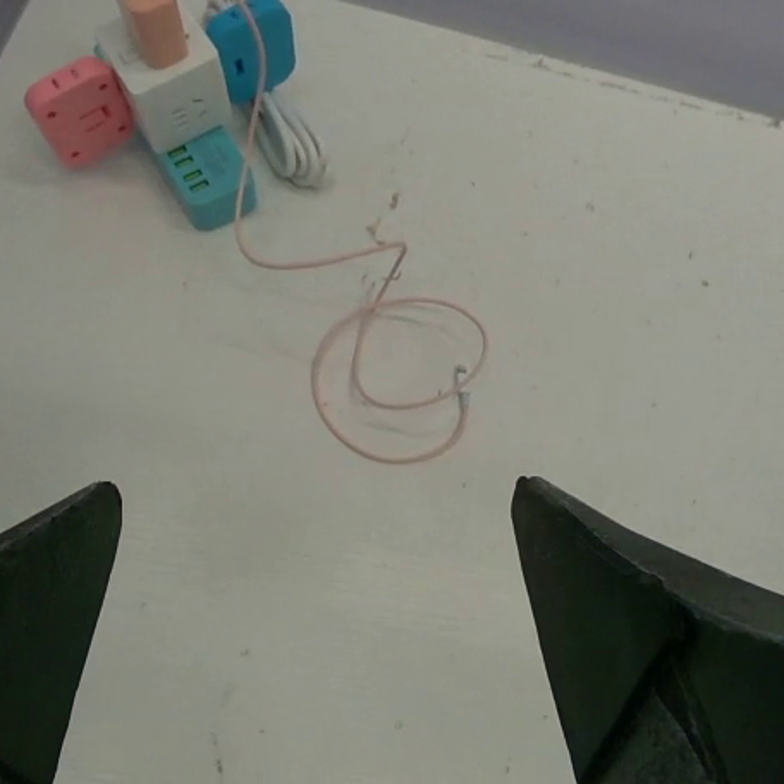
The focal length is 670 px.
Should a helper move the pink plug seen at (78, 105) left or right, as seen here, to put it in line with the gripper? right
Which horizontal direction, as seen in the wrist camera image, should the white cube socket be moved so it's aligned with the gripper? right
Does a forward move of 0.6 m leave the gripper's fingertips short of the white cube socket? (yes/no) no
